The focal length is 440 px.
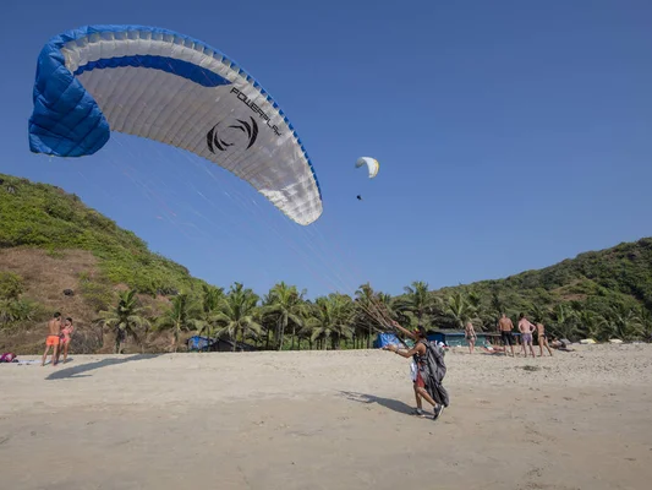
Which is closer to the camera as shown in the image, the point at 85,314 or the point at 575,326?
the point at 85,314

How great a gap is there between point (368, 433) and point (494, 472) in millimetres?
1861

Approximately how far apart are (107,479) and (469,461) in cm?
365

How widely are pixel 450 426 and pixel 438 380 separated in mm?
957

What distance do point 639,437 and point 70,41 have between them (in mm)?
10562

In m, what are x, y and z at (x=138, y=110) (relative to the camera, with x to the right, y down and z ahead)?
(-4.14, -2.96, 9.71)

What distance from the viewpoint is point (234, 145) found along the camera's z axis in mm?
10527

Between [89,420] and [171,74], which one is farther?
[171,74]

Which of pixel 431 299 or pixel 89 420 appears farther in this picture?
pixel 431 299

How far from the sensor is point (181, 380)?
1090 cm

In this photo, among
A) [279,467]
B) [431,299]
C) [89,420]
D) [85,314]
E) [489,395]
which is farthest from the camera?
[431,299]

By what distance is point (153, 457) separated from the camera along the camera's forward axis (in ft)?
15.3

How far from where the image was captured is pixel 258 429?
19.6 feet

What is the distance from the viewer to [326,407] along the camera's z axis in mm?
7554

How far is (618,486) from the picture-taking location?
4146 millimetres

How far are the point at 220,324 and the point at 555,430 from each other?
90.9 ft

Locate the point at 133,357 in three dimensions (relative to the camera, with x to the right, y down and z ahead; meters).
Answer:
(-7.73, 4.50, 17.64)

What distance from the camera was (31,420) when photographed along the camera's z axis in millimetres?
6120

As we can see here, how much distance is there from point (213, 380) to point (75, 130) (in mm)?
6519

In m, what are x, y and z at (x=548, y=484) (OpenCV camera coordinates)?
(2.07, 2.23, 4.20)

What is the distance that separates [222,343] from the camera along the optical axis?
32.5 metres

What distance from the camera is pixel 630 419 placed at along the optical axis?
674 centimetres

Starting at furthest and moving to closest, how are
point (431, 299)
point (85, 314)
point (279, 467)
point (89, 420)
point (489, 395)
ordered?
point (431, 299)
point (85, 314)
point (489, 395)
point (89, 420)
point (279, 467)
